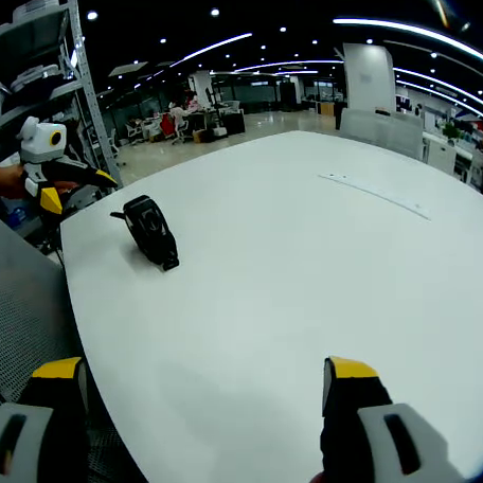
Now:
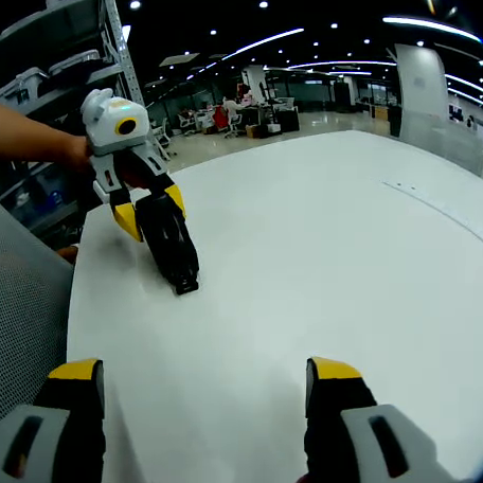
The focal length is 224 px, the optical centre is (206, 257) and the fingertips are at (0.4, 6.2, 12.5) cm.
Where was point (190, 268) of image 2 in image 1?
[172, 252]
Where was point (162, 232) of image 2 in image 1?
[150, 224]
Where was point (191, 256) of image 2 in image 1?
[172, 245]
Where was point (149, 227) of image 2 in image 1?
[138, 223]
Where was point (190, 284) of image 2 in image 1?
[173, 262]
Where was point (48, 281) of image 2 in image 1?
[44, 282]
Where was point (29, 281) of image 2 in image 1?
[28, 283]
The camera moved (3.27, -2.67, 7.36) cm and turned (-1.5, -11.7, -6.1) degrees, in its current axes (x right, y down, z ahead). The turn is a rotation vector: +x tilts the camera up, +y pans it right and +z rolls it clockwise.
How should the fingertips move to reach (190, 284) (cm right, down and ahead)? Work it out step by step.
Match in image 1: (173, 262)
Lens distortion: small
Without the rotation = (173, 262) rotated by (1.5, 11.7, 6.1) degrees = (219, 255)
Disparity in x = 219 - 190 = 29 px
Pixels from centre = 219 - 206 = 13 px
Depth = (focal length * move right - pixels from centre * move ahead) / disparity = (224 * 3.27 - 13 * 7.36) / 29 = (732.48 - 95.68) / 29 = 636.8 / 29 = 22.0 cm
Right of the camera = (x - centre x) * depth / focal length = (190 - 206) * 22.0 / 224 = -1.6 cm
Down from the camera = (y - centre y) * depth / focal length = (284 - 257) * 22.0 / 224 = 2.7 cm
Offset = (right, down, depth) - fingertips = (-1.6, 2.7, 22.0) - (0.4, 6.2, 12.5) = (-2.0, -3.5, 9.5) cm
Would closing now pinch that exact spot? no
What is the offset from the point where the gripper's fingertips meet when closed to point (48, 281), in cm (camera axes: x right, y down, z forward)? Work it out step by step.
Match in image 1: (44, 282)
Lens distortion: noticeable, but triangulation still works here
Without the rotation = (44, 282) rotated by (1.5, 11.7, 6.1) degrees = (104, 260)
Disparity in x = 104 - 48 = 56 px
Pixels from centre = 104 - 206 = -102 px
Depth = (focal length * move right - pixels from centre * move ahead) / disparity = (224 * 3.27 - (-102) * 7.36) / 56 = (732.48 - (-750.72)) / 56 = 1483.2 / 56 = 26.5 cm
Right of the camera ~ -22.9 cm
Down from the camera ~ 3.4 cm
Offset = (right, down, depth) - fingertips = (-22.9, 3.4, 26.5) - (0.4, 6.2, 12.5) = (-23.3, -2.8, 14.0) cm
Would closing now pinch that exact spot? no
